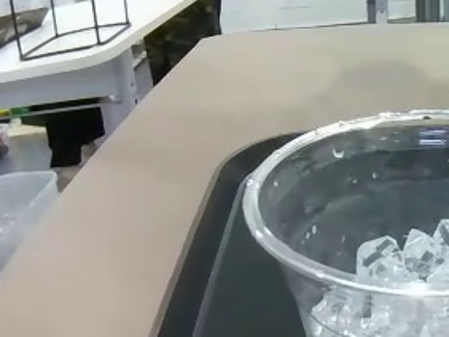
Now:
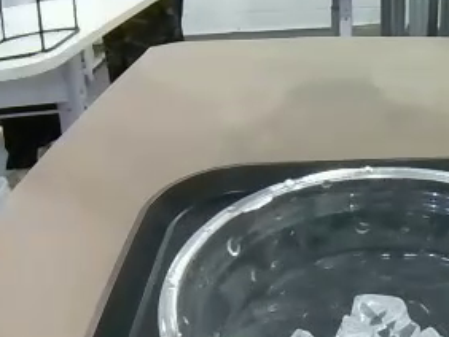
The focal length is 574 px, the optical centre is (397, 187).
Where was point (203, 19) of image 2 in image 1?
[240, 17]
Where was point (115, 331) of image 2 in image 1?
[201, 266]
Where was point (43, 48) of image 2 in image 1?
[98, 41]
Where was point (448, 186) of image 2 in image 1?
out of view
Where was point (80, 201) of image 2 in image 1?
[155, 168]
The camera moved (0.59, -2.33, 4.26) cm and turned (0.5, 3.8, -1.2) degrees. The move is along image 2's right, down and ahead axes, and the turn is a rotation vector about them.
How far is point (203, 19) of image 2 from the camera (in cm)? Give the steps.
In image 1: (240, 17)
Lens distortion: too large to triangulate
Depth by eye ≈ 396.3 cm
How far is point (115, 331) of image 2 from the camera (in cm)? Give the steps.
In image 1: (201, 266)
Lens distortion: too large to triangulate
Depth by eye ≈ 22.8 cm
